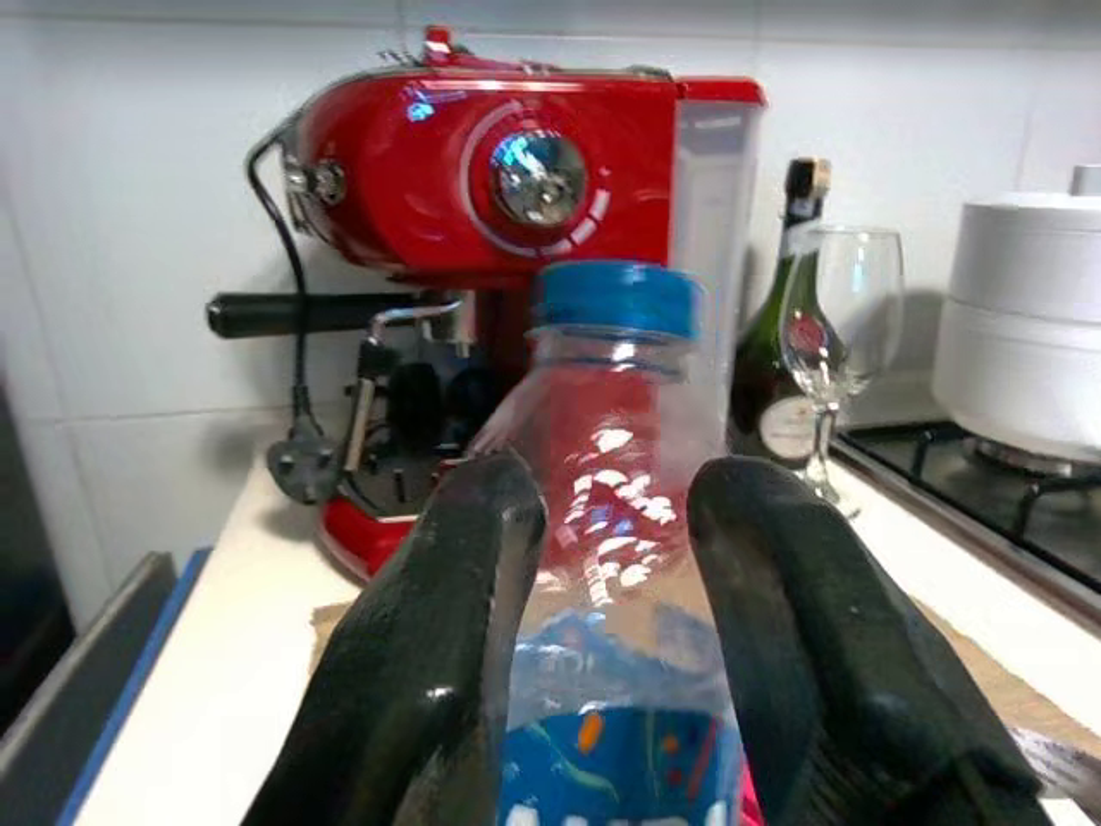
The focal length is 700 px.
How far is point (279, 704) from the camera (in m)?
0.32
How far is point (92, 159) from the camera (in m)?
0.48
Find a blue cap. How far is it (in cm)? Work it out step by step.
Pixel: (594, 293)
Endpoints: (541, 289), (697, 303)
Size in the image = sqrt((697 - 541)^2 + (303 - 289)^2) = 157 px
Physical size ≈ 3.1 cm
Depth = focal length * physical size / size in the image = 700 * 3.1 / 157 = 13.8 cm
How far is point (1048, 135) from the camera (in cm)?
66.0
